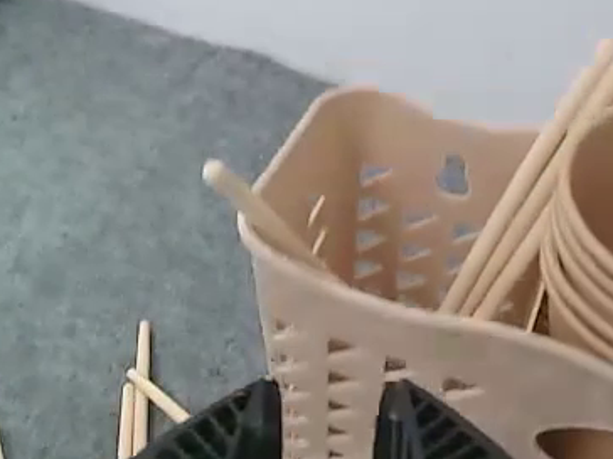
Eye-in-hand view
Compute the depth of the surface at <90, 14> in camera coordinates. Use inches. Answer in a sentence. The surface at <90, 14> appears at a camera distance of 21 inches.
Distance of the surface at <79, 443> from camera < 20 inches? yes
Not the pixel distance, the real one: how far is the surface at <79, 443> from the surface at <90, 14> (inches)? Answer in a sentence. As the crow flies, the surface at <79, 443> to the surface at <90, 14> is 12 inches.
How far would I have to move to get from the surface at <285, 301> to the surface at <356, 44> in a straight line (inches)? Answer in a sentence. The surface at <285, 301> and the surface at <356, 44> are 12 inches apart.
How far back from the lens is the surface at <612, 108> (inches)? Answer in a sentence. The surface at <612, 108> appears at a camera distance of 7 inches.
